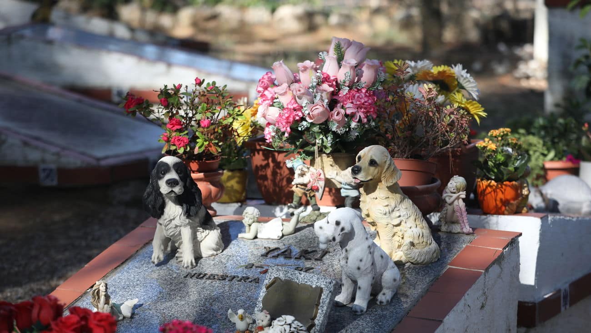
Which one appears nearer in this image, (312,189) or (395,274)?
(395,274)

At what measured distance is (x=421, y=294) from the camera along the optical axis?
12.1 feet

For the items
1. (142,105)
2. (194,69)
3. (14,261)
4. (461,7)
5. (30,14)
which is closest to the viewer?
(142,105)

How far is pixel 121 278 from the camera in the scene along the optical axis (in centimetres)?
412

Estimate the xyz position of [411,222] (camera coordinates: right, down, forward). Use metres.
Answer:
(0.65, 0.32, 3.97)

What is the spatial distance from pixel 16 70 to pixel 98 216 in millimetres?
4148

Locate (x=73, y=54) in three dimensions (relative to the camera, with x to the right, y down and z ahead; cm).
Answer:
(-338, -170, 1082)

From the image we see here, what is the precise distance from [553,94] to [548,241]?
5.30 m

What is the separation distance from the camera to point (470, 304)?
376cm

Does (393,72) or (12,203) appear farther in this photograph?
(12,203)

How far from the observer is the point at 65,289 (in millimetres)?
4016

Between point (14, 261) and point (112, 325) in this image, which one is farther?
point (14, 261)

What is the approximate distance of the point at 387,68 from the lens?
16.7 ft

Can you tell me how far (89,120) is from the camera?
958 centimetres

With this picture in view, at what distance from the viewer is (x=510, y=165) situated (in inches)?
193

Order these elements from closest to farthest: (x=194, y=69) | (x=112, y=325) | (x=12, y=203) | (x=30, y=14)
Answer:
(x=112, y=325)
(x=12, y=203)
(x=194, y=69)
(x=30, y=14)

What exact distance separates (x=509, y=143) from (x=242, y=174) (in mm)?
1956

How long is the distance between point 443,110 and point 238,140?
1.47m

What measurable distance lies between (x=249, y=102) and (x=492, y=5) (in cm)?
1337

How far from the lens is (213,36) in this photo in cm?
1923

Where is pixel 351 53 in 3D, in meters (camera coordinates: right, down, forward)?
(0.36, -0.72, 4.55)

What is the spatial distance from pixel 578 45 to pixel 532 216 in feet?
15.7

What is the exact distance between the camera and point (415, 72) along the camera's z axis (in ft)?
17.2
